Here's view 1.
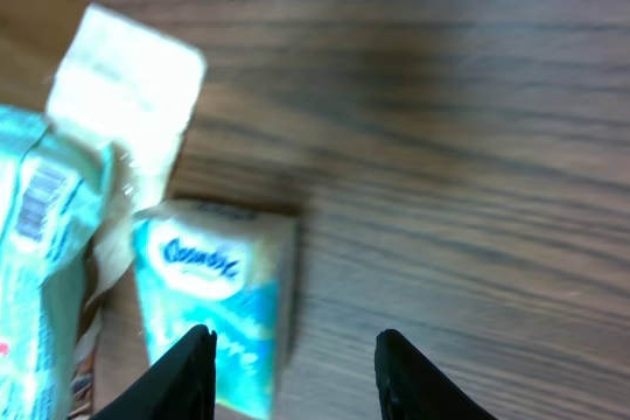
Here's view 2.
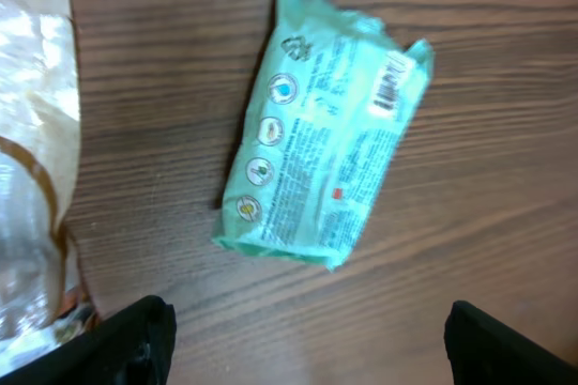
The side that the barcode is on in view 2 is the right.
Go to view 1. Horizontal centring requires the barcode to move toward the right.
